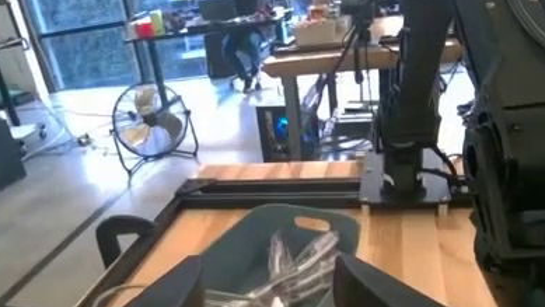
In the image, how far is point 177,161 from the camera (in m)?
3.495

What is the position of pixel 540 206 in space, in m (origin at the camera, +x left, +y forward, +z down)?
(-0.133, 0.234, 0.027)

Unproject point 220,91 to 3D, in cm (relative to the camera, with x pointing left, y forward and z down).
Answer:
(55.8, 484.0, -64.1)

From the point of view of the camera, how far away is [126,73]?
16.677 ft

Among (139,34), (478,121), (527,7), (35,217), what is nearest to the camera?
(478,121)

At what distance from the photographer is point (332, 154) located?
2.609m

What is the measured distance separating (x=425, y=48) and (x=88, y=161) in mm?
3717

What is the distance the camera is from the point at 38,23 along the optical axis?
5.038m

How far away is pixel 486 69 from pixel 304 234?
34.8cm

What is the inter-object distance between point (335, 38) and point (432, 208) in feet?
5.139

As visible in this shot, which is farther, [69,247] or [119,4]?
[119,4]

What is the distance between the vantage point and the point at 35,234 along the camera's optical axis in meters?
2.661

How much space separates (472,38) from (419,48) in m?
0.228

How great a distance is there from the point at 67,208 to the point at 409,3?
9.767ft

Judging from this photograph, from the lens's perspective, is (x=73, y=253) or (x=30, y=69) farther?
(x=30, y=69)

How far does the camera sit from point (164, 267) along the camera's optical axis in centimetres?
62.0

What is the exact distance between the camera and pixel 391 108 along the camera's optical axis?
62.7cm

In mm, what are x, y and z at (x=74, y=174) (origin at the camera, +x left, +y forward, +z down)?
(1601, 3549, 169)

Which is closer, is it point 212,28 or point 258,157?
point 258,157

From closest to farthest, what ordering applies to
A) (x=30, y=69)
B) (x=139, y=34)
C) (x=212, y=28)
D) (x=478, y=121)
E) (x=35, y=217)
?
(x=478, y=121)
(x=35, y=217)
(x=212, y=28)
(x=139, y=34)
(x=30, y=69)

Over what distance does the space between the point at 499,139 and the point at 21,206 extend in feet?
11.315

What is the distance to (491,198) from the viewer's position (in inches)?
9.20

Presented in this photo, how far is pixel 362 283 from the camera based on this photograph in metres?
0.088
